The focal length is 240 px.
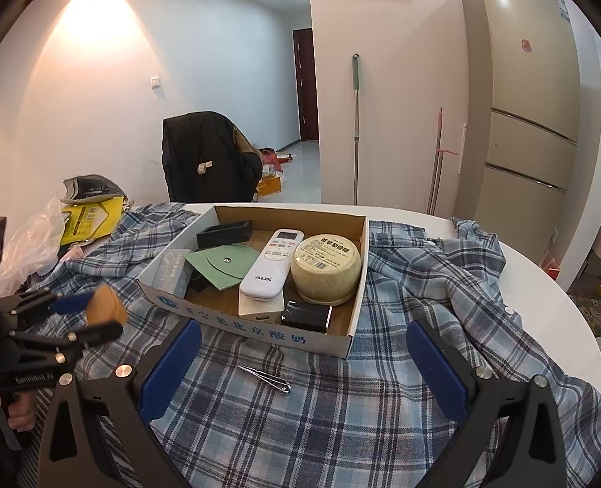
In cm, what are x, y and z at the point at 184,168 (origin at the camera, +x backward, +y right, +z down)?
(-134.2, -72.1, -47.1)

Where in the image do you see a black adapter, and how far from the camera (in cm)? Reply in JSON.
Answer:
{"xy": [306, 317], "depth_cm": 20.2}

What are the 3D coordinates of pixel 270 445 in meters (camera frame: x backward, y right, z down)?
(-0.136, -0.023, 0.151)

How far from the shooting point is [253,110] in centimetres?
278.2

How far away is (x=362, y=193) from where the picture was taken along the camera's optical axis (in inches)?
63.01

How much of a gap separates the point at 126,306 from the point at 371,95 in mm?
1528

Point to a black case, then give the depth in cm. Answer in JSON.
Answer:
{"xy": [224, 233], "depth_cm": 30.0}

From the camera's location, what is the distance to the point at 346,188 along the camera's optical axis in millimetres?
1628

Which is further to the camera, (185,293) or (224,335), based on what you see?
(185,293)

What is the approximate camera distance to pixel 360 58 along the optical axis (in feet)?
3.661

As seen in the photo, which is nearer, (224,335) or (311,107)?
(224,335)

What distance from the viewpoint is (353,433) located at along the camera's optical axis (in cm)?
14.1

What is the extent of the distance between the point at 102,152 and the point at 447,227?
1.924 metres

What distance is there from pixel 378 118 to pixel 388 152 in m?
0.225

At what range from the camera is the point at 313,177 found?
2.694 m

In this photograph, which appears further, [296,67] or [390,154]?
[296,67]

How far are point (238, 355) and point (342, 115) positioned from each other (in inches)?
59.57

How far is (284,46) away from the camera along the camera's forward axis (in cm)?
298.9

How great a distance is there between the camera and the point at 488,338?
16.5 centimetres
